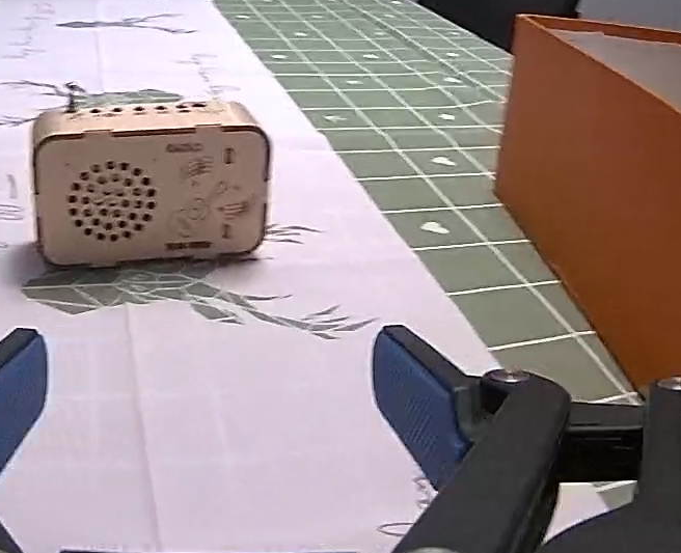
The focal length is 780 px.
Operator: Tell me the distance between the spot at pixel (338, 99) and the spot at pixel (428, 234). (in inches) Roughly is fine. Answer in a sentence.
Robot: The segment joining the spot at pixel (338, 99) and the spot at pixel (428, 234) has a length of 10 in.
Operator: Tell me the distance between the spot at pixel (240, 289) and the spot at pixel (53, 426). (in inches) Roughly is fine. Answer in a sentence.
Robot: The segment joining the spot at pixel (240, 289) and the spot at pixel (53, 426) has a length of 5 in.
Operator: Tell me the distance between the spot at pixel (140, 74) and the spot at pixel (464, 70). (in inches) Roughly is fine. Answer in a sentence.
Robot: The segment joining the spot at pixel (140, 74) and the spot at pixel (464, 70) has a length of 13 in.
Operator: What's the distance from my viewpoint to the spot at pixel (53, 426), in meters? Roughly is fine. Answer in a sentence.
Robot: The spot at pixel (53, 426) lies at roughly 0.27 m from the camera.
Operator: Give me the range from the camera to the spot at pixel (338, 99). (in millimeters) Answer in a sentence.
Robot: The depth of the spot at pixel (338, 99) is 643 mm.
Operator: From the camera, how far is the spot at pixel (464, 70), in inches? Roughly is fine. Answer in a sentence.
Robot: In camera coordinates, the spot at pixel (464, 70) has a depth of 30 in.
